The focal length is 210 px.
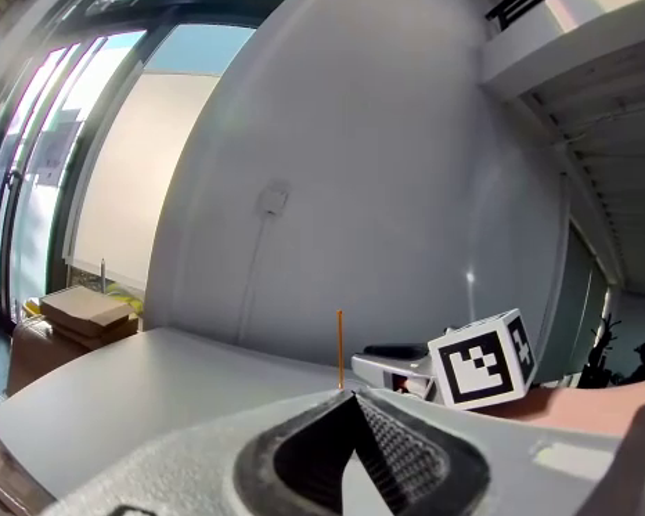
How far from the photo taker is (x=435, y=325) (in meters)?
0.810

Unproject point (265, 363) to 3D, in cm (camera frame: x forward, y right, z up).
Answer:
(58.2, -18.3, -31.2)

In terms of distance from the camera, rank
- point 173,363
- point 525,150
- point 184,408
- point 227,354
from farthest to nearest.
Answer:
point 525,150
point 227,354
point 173,363
point 184,408

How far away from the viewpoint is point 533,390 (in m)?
0.103

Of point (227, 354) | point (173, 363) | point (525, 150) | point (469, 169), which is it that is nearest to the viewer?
point (173, 363)

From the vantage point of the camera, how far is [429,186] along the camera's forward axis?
2.650 feet

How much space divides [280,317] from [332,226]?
0.373m

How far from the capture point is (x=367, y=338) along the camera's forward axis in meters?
0.759

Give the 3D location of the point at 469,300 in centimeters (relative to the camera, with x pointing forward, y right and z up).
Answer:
(84.3, 71.2, -19.2)

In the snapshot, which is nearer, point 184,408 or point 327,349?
point 184,408

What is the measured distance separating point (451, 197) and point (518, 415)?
937 mm

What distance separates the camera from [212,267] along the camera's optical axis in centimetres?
68.9

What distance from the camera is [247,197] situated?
712 mm

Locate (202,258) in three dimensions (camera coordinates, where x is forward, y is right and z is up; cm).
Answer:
(68.4, -40.6, 0.9)

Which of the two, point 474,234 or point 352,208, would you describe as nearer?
point 352,208

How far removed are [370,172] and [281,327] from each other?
66.1 centimetres

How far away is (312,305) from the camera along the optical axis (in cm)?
73.5

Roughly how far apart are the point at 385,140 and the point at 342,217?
1.236 feet

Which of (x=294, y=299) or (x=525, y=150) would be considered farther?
(x=525, y=150)

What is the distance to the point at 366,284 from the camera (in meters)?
0.763

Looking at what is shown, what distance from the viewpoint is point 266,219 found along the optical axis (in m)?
0.721

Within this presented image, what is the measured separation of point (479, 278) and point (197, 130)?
53.13 inches

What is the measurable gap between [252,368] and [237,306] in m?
0.238
